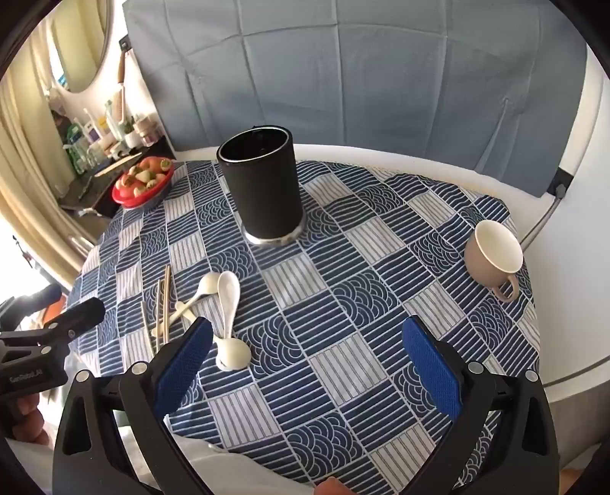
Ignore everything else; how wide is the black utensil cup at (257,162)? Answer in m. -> 0.10m.
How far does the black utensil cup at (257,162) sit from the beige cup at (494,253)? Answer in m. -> 0.37m.
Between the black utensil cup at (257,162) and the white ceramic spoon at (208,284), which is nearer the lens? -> The black utensil cup.
